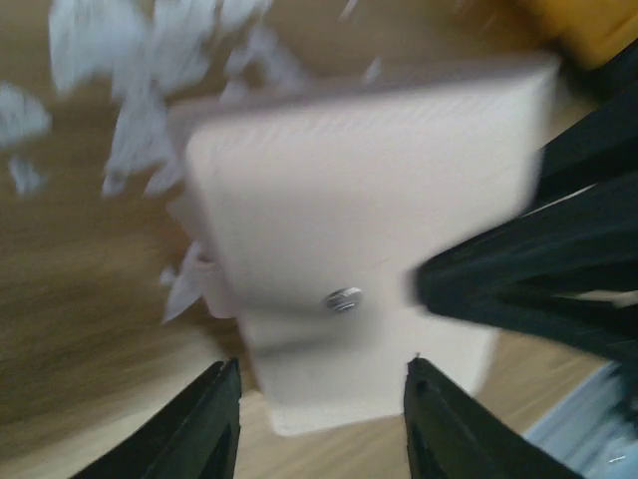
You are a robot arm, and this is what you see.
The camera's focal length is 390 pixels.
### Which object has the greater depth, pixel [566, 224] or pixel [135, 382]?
Pixel [135, 382].

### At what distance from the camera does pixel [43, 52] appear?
10.5 cm.

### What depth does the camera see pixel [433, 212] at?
9.0 cm.

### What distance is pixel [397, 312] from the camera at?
10.7 cm.

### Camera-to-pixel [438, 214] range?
9.1 cm.

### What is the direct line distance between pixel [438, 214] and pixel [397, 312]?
3.1 cm.

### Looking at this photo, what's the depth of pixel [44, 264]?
10.6 cm.

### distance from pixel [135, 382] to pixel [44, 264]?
4.4 cm.

